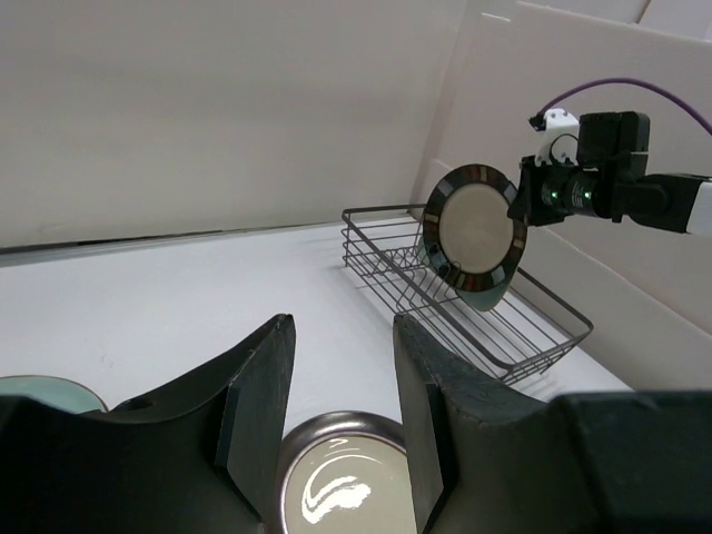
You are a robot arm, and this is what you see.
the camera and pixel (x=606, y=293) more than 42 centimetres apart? yes
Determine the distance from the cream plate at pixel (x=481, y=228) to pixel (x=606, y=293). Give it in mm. ~303 millimetres
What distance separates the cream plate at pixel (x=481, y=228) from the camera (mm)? ~733 millimetres
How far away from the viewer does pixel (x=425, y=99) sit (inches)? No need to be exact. ~38 inches
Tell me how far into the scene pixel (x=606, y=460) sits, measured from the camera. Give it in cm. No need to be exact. ~3 centimetres
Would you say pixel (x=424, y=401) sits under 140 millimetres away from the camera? yes
